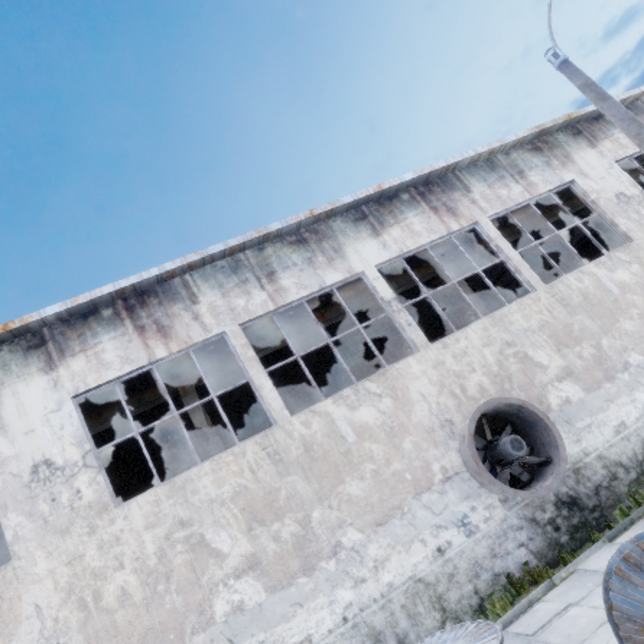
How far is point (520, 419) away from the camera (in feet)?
37.2

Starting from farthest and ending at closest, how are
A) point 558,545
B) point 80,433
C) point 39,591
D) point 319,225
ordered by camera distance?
point 319,225
point 558,545
point 80,433
point 39,591

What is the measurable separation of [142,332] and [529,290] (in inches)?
412

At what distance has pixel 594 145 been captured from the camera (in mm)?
16916

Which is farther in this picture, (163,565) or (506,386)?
(506,386)

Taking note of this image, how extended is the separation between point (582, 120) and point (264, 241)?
12.5 meters

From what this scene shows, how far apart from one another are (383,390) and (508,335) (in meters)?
3.87

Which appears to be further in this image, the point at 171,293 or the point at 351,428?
the point at 171,293

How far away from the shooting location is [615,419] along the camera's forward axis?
11916 millimetres

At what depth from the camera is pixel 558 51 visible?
34.9ft

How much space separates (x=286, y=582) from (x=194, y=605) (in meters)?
1.80

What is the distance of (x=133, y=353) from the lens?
10.3 m

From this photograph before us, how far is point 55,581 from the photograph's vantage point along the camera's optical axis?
25.8 ft

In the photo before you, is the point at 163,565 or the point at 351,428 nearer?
the point at 163,565

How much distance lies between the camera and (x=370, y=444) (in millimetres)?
10360

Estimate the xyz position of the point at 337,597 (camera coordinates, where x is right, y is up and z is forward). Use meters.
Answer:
(0.27, -5.38, 8.75)

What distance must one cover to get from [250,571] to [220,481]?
1.82 m

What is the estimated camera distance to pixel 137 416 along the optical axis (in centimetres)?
1818

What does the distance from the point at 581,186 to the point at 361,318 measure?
10681mm

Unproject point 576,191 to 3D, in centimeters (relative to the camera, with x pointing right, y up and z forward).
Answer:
(799, 408, 1590)

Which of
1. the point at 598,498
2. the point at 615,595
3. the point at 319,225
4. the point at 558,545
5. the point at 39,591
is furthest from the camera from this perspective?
the point at 319,225

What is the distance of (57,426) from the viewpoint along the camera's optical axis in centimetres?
915

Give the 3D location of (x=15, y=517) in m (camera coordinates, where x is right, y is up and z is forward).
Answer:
(-5.97, -3.81, 8.20)
